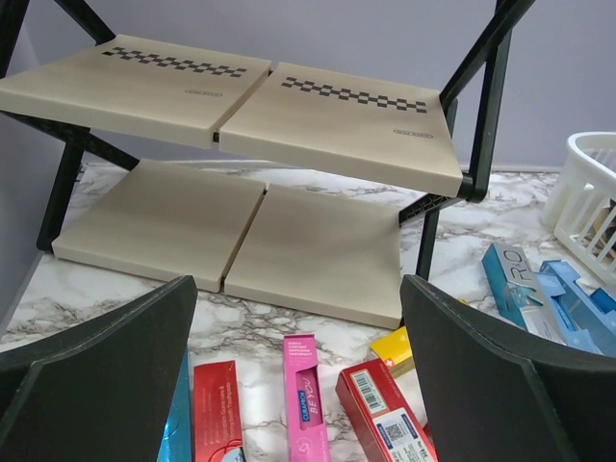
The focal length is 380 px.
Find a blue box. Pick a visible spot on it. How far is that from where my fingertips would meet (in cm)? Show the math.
Where the fingertips would meet: at (294, 283), depth: about 14.9 cm
Blue box: at (518, 294), depth: about 51.0 cm
Ahead = object depth - fingertip depth = 51.0 - 14.9 = 36.1 cm
Right of the fingertips: about 29.0 cm
Down from the fingertips: about 6.1 cm
Straight-line distance = sqrt(ahead^2 + right^2 + down^2) = sqrt(36.1^2 + 29.0^2 + 6.1^2) = 46.7 cm
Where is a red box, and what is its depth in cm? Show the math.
Location: (388, 428)
Edge pixels: (356, 432), (408, 406)
Apparent size = sqrt((408 - 356)^2 + (432 - 406)^2) = 58 px
Real size: about 5.7 cm
Depth = focal length * real size / apparent size = 380 * 5.7 / 58 = 37.3 cm
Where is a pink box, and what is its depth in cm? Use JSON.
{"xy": [306, 428], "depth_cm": 35.1}
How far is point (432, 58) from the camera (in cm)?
70.6
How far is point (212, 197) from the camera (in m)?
0.61
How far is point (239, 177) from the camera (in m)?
0.67
